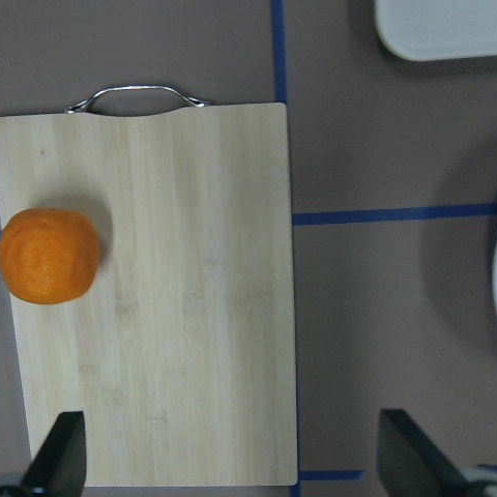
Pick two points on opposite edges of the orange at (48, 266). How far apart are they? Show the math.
Real size ≈ 7.0 cm
Opposite edges: (48, 208), (48, 303)
Size in pixels = 303 - 208 = 95 px
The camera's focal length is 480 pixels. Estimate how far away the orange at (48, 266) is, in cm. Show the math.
Depth = focal length * real size / size in pixels = 480 * 7.0 / 95 = 35.4 cm
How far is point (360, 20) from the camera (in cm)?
37.1
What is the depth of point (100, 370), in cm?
42.5
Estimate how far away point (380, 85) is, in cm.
37.9
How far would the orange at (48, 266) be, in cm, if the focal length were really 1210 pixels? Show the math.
Depth = focal length * real size / size in pixels = 1210 * 7.0 / 95 = 89.2 cm
